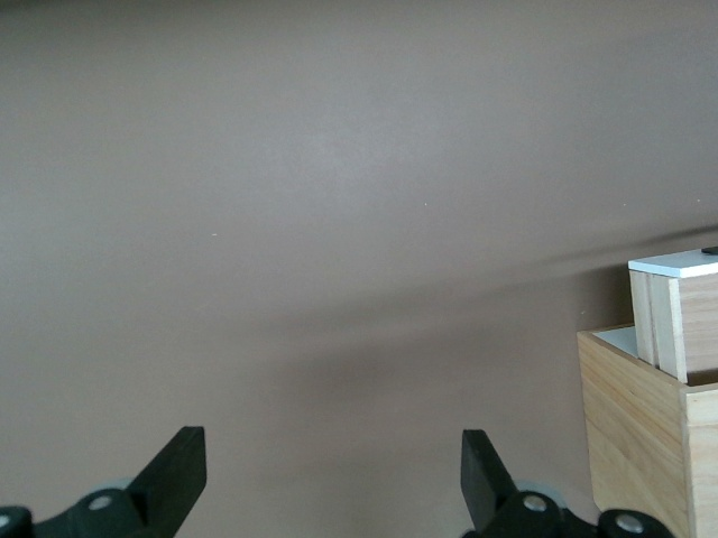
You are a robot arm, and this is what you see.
What is the distance between the surface at 287,86 and the surface at 190,445, measured point to point, in m? Answer in JSON. Answer: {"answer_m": 0.495}
closer to camera: the surface at 190,445 or the surface at 468,79? Answer in JSON. Answer: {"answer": "surface at 190,445"}
For the log: distance between the surface at 101,289 and the surface at 591,124, in m? Answer in JSON. Answer: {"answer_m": 0.675}
In this photo, does the surface at 101,289 lie less than 0.3 metres from the point the shot was taken from? Answer in JSON. Answer: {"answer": false}
